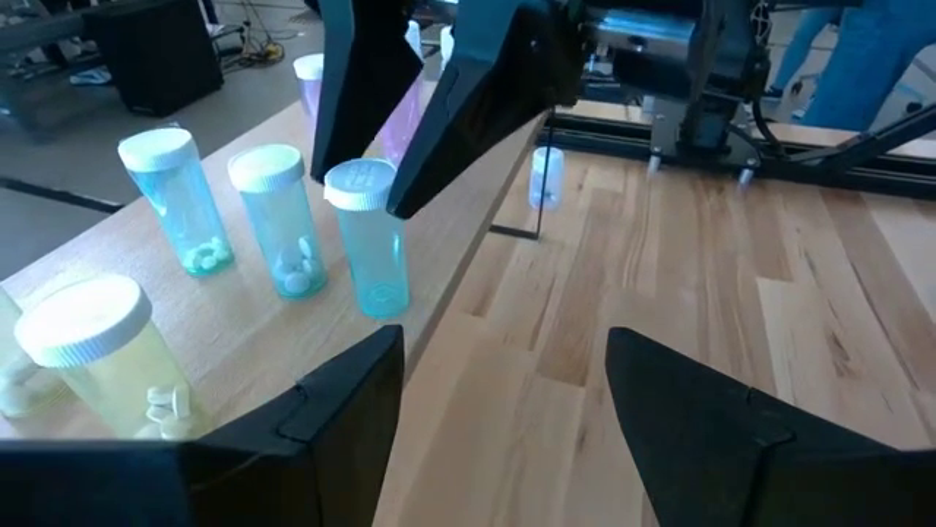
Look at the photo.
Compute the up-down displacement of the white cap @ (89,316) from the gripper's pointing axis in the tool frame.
up by 5 millimetres
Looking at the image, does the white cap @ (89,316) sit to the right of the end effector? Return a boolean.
false
